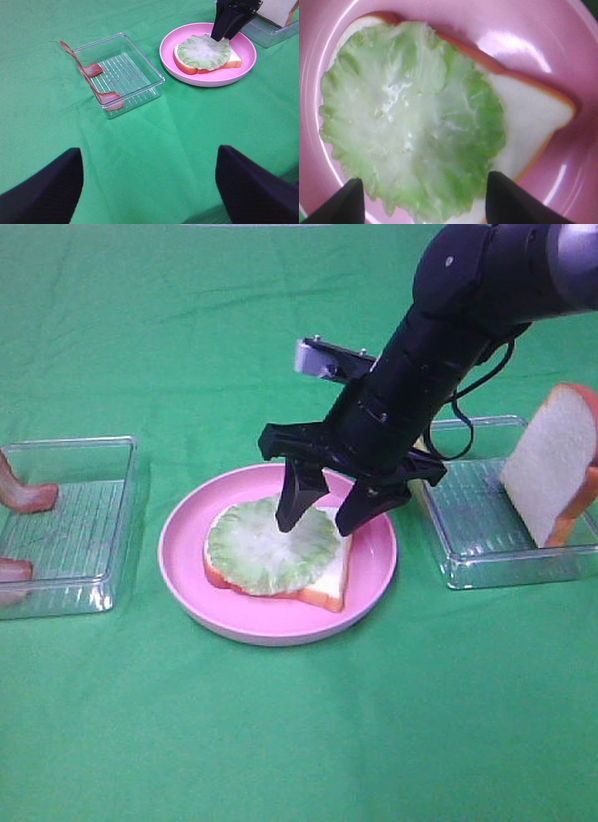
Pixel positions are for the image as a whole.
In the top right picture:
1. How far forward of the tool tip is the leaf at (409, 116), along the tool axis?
4.4 centimetres
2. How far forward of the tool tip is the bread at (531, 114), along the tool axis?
2.1 centimetres
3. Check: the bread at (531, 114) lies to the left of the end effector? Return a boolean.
false
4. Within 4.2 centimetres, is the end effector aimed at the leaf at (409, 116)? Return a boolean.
true
